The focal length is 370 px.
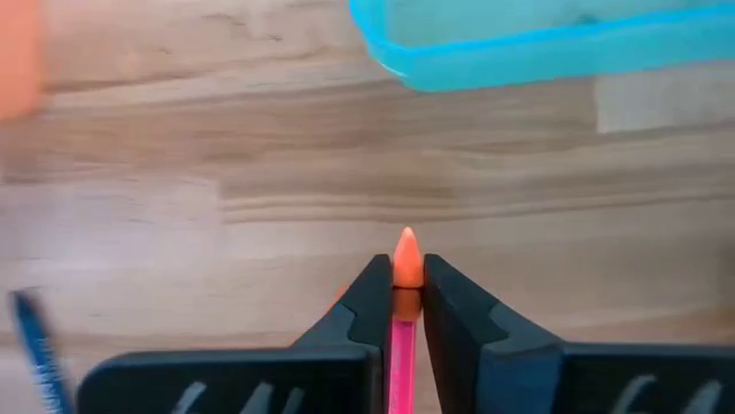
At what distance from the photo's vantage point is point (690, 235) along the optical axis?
15.0 cm

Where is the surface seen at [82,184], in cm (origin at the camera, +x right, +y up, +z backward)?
(-14.6, 1.2, -18.3)

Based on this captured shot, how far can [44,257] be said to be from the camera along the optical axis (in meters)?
0.19

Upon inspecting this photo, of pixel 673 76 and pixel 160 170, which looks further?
pixel 160 170

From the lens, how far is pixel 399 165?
0.538ft

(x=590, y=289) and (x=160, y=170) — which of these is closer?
(x=590, y=289)

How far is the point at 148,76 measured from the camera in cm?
17.8

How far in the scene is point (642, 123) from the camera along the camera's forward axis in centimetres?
15.1

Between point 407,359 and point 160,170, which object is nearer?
point 407,359

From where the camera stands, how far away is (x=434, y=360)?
3.63 inches

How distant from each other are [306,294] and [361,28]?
122 millimetres

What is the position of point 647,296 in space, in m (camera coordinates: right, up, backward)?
(0.113, -0.037, -0.153)

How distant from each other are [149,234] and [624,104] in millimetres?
221

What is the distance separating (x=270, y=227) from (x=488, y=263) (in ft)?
0.33

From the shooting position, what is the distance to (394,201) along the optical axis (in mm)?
165

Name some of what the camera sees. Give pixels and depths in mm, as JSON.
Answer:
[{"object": "pink pencil", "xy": [401, 334], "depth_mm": 103}]

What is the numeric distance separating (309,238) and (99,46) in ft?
0.46

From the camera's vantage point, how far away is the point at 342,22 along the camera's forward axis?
165 mm
